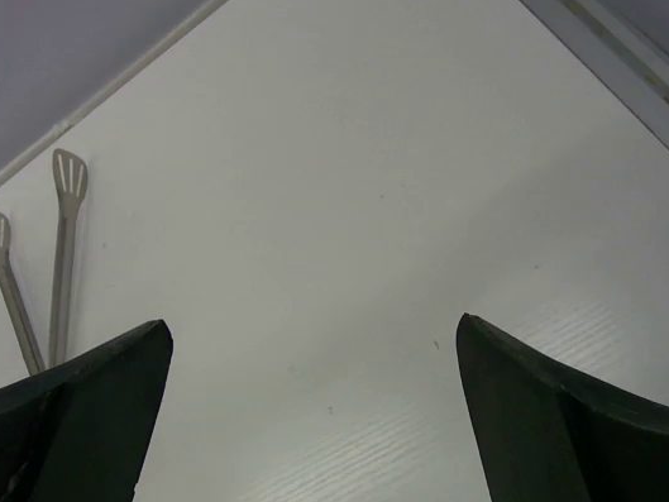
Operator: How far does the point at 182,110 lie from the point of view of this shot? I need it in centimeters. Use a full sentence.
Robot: The depth of the point at 182,110 is 53.5 centimeters.
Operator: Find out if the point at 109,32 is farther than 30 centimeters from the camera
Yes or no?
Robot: Yes
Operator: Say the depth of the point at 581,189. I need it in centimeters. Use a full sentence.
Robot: From where the picture was taken, the point at 581,189 is about 33.9 centimeters away.
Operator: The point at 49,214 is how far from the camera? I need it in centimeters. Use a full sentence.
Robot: The range from the camera to the point at 49,214 is 57.5 centimeters.
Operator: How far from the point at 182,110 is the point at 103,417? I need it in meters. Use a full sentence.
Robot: In the real scene, the point at 103,417 and the point at 182,110 are separated by 0.481 meters, point to point.
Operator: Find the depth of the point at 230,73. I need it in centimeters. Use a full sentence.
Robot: The estimated depth of the point at 230,73 from the camera is 52.2 centimeters.
